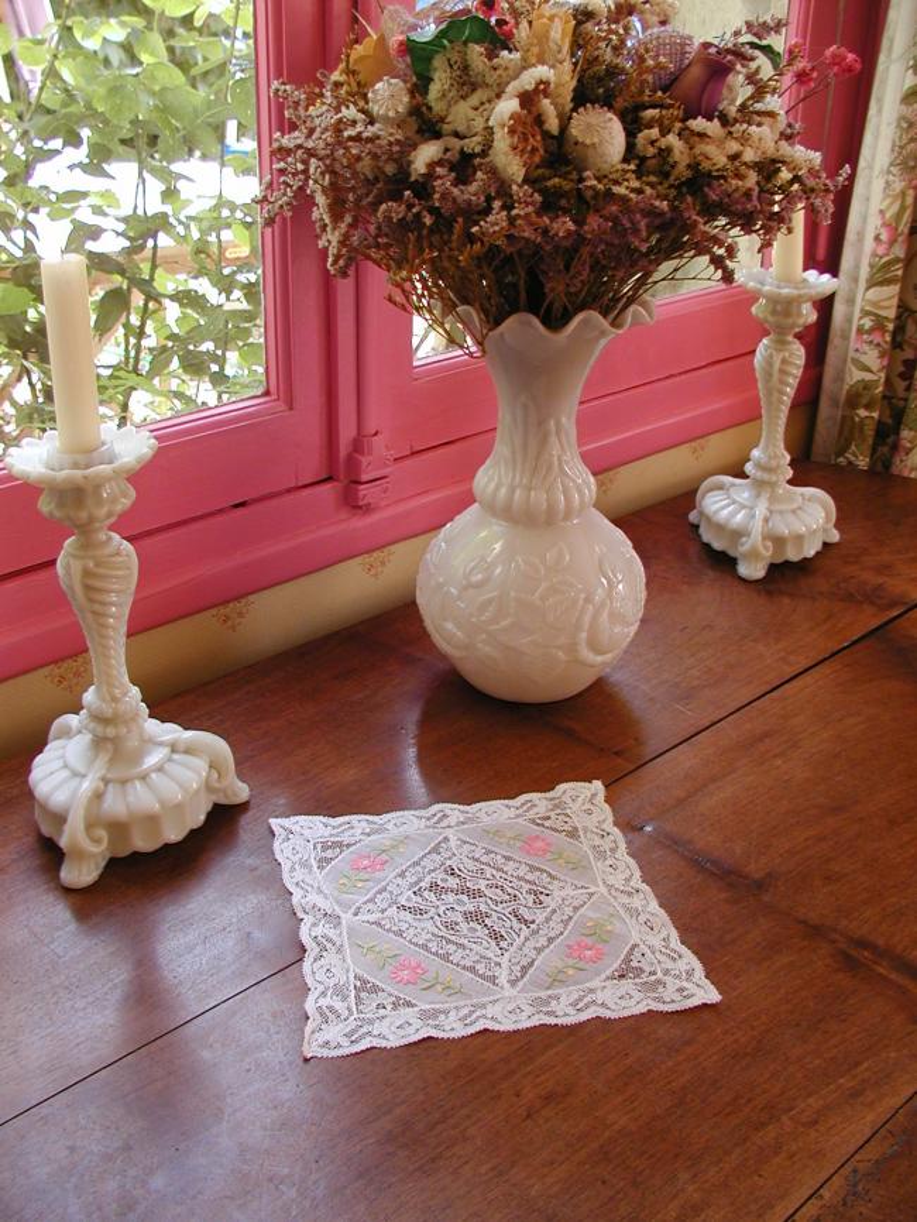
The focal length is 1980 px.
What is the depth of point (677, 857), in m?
1.123
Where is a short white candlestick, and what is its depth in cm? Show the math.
Location: (768, 490)
Endpoints: (756, 580), (787, 284)
Apparent span = √((787 − 756)² + (580 − 284)²) = 298 px
Real span ≈ 22.3 cm
Distance = focal length × real span ÷ apparent span = 1980 × 22.3 ÷ 298 = 148.2 cm
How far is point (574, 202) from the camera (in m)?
1.071
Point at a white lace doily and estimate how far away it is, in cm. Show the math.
Location: (478, 920)
Endpoints: (296, 912), (673, 929)
Apparent span = √((673 − 296)² + (929 − 912)²) = 377 px
Real span ≈ 20.3 cm
Distance = focal length × real span ÷ apparent span = 1980 × 20.3 ÷ 377 = 106.6 cm
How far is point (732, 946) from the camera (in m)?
1.057
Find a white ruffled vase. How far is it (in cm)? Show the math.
Location: (533, 531)
Endpoints: (522, 700), (550, 330)
Apparent span = √((550 − 522)² + (700 − 330)²) = 371 px
Real span ≈ 22.8 cm
Distance = focal length × real span ÷ apparent span = 1980 × 22.8 ÷ 371 = 121.7 cm
